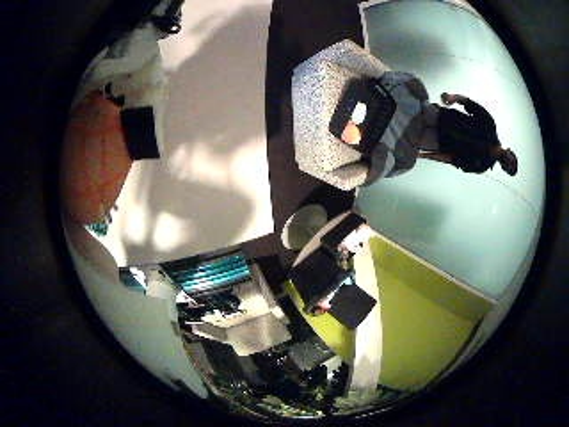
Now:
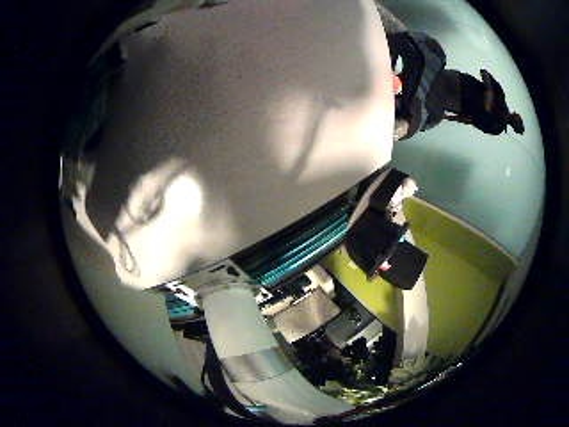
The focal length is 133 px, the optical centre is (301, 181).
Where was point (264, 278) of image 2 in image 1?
[183, 285]
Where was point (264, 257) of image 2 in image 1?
[179, 271]
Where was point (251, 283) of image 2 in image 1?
[173, 284]
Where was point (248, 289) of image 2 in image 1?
[170, 286]
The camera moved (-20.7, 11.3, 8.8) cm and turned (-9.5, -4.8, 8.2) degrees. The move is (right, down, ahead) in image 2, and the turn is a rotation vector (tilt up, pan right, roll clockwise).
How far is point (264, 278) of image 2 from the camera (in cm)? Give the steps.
In image 1: (183, 285)
Lens distortion: too large to triangulate
Depth by eye ≈ 22.2 cm
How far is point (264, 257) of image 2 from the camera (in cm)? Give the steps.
In image 1: (179, 271)
Lens distortion: too large to triangulate
Depth by eye ≈ 20.0 cm
